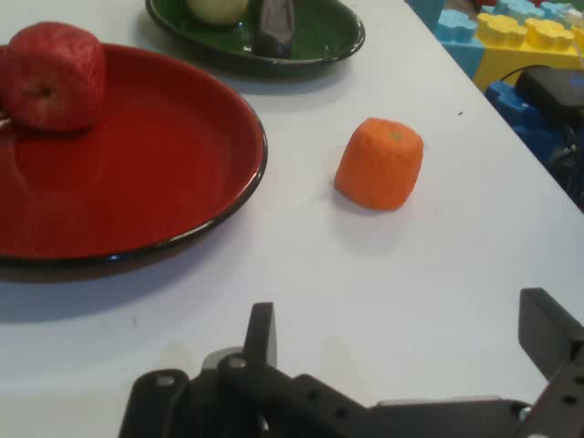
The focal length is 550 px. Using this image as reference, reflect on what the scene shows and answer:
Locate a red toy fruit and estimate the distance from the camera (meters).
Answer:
(51,75), 0.370 meters

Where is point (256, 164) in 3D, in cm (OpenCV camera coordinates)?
(-2.4, -3.5, 36.0)

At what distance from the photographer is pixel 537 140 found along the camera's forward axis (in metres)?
1.10

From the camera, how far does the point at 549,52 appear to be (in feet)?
4.71

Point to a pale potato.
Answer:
[217, 8]

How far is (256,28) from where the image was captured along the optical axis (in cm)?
52.6

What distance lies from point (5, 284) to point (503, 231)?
33.3cm

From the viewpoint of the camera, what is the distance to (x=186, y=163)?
0.40 metres

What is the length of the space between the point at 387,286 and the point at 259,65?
0.25 meters

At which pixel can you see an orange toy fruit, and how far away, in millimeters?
(380, 164), 386 millimeters

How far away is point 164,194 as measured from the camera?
0.37 m

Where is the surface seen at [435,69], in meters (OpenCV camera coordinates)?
(0.159, -0.166, 0.619)

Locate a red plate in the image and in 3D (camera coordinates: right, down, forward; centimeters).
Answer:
(137,173), at (-10.7, -3.1, 38.2)

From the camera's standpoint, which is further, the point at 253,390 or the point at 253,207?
the point at 253,207

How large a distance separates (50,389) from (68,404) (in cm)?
1.2

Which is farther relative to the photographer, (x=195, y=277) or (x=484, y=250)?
(x=484, y=250)

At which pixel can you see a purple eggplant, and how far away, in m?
(273,26), 0.525 m

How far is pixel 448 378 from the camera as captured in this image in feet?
1.00

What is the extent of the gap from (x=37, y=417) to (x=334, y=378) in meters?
0.14

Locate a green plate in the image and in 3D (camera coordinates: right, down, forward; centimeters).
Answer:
(319,41), at (2.9, -19.3, 60.5)

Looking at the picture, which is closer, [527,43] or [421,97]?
[421,97]

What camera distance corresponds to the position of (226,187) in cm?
37.4

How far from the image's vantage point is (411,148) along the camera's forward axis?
1.280ft
